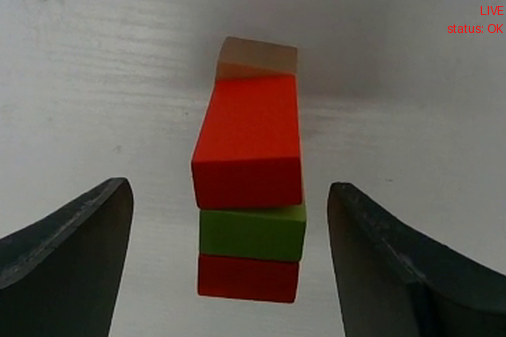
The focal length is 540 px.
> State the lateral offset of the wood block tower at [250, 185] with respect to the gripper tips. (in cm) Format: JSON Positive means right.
{"right_cm": 0.6}
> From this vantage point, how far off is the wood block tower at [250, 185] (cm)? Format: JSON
{"estimate_cm": 12.1}
